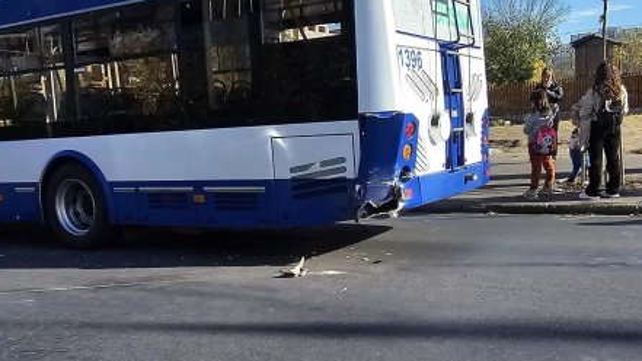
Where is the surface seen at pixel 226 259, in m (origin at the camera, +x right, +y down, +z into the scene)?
(-0.99, 0.82, 7.60)

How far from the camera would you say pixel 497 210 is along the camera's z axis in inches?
389

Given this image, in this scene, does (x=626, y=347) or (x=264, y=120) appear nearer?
(x=626, y=347)

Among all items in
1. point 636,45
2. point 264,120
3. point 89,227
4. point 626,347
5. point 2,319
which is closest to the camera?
point 626,347

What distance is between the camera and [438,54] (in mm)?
7293

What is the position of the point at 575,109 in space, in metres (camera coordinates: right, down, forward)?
(3.42, -0.95, 9.83)

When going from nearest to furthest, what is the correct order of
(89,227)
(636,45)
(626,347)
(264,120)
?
(626,347) < (264,120) < (89,227) < (636,45)

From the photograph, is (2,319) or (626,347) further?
(2,319)

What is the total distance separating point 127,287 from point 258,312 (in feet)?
5.29

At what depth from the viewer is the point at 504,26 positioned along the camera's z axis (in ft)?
142

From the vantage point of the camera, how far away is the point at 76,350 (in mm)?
4901

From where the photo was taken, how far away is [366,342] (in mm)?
4729

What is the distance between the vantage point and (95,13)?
25.8ft

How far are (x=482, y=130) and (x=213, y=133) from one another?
127 inches

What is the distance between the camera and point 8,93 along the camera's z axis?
28.6 feet

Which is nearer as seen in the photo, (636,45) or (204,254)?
(204,254)

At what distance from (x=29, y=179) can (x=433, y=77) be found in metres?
5.00

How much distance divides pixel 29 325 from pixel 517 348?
356 centimetres

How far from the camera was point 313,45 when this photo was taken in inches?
260

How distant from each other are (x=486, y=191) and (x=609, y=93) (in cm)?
245

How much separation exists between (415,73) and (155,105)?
9.07 ft

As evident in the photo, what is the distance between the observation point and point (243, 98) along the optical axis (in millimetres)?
7007

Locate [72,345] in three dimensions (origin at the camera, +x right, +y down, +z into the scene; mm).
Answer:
(-1707, 1130, 4992)
